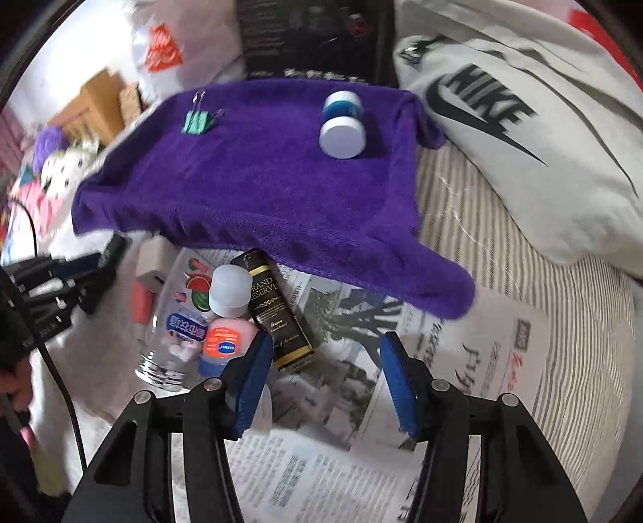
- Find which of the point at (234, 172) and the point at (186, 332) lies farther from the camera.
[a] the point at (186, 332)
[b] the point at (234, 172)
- b
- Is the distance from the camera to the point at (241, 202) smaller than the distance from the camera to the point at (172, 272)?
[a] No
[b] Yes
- a
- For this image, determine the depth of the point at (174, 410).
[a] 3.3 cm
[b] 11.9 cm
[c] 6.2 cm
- c
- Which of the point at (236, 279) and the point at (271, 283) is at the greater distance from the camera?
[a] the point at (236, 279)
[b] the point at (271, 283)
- b
